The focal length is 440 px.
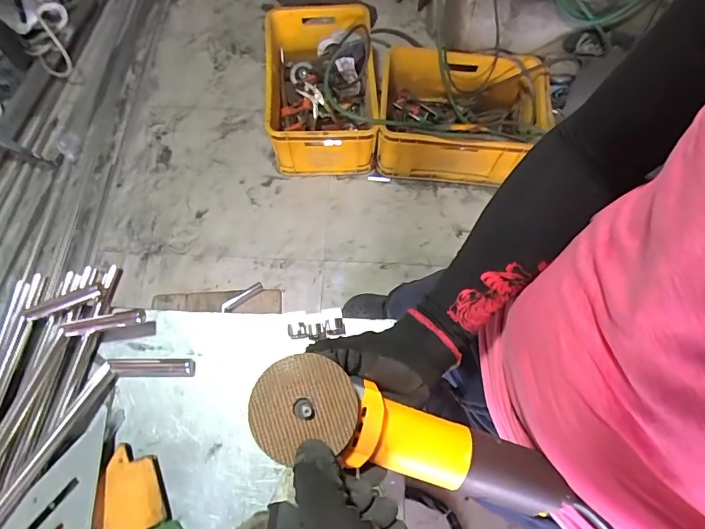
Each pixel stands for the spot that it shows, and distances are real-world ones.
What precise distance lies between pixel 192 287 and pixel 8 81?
114.5cm

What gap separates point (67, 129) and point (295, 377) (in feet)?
6.145

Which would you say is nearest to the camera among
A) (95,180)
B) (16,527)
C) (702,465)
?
(702,465)

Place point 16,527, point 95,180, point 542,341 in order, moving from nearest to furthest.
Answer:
point 542,341 < point 16,527 < point 95,180

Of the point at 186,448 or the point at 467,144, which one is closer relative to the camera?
the point at 186,448

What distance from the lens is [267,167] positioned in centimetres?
166.5

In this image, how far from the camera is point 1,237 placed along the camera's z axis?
1.620 metres

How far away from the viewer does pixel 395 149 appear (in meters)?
1.454

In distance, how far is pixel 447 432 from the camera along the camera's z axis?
385 millimetres

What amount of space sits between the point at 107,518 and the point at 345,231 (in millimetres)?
1177

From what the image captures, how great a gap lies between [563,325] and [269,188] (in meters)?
1.419

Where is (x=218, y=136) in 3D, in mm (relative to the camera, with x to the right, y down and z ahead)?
(-518, -495, 1688)

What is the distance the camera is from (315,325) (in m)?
0.534

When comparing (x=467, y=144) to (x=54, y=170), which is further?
(x=54, y=170)

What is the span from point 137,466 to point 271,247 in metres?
1.126

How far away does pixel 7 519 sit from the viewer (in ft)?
1.493

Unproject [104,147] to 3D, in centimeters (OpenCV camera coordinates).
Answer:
(-96.7, -45.4, 170.0)

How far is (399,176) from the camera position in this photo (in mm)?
1644

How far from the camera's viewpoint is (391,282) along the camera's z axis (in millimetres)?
1526

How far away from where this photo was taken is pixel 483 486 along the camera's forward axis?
14.63 inches

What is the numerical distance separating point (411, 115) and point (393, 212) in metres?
0.379

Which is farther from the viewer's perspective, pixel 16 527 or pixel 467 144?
pixel 467 144

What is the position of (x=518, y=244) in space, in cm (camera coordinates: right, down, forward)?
(15.9, -1.9, 41.7)
